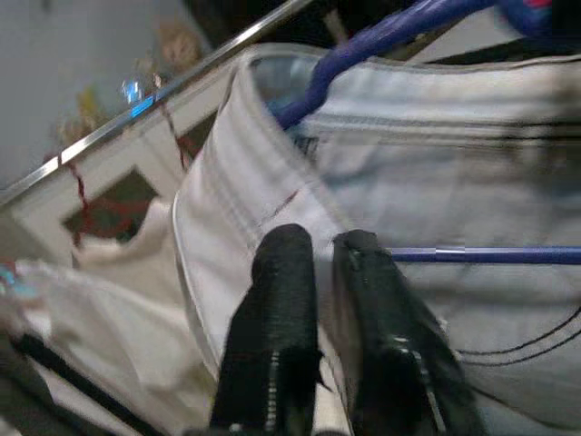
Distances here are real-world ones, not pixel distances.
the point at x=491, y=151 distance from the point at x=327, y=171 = 0.058 m
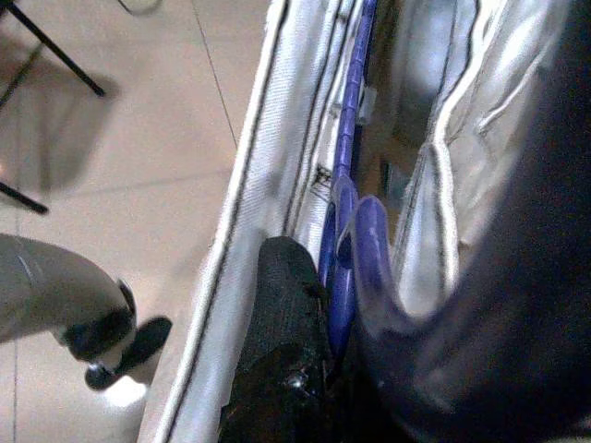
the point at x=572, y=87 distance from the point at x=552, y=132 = 0.009 m
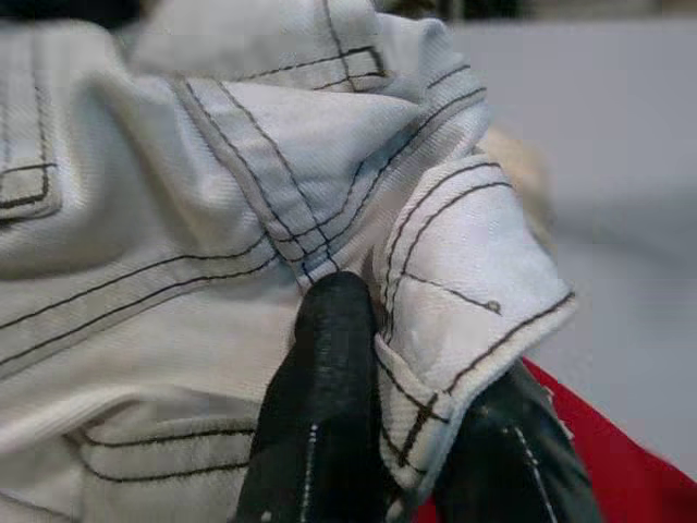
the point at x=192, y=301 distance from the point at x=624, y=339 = 0.186 m
